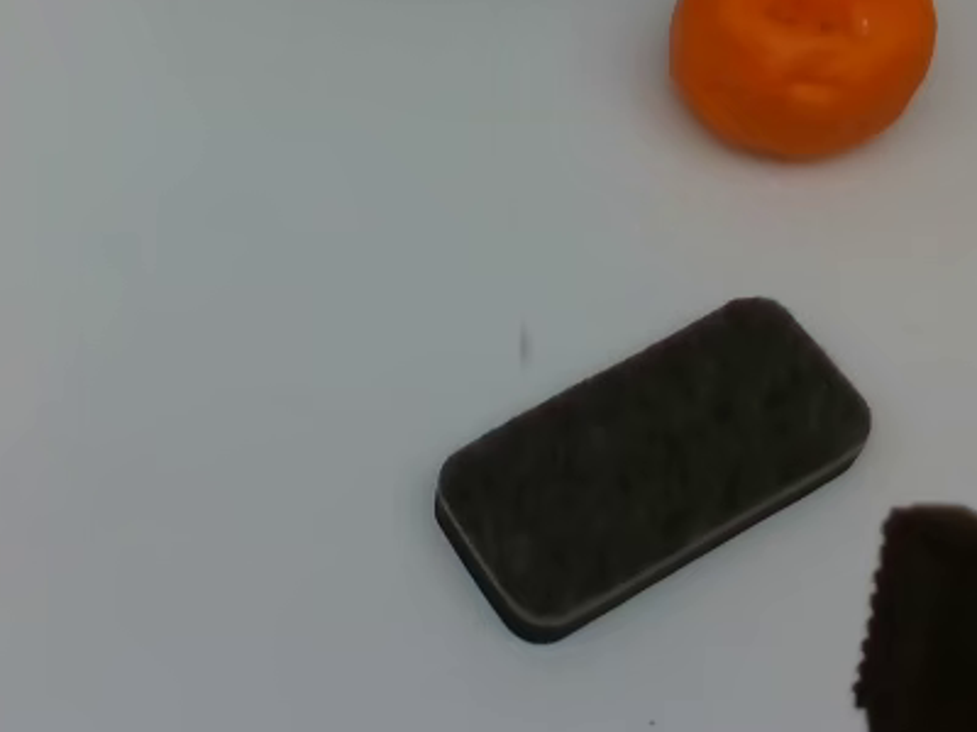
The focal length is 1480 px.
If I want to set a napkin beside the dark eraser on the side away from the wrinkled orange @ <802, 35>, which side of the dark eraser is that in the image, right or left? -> Left
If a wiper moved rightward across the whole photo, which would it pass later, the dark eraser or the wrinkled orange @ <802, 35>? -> The wrinkled orange
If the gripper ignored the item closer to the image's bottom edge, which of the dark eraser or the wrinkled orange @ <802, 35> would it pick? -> The wrinkled orange
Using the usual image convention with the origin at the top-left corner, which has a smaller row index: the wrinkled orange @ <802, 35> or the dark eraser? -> The wrinkled orange
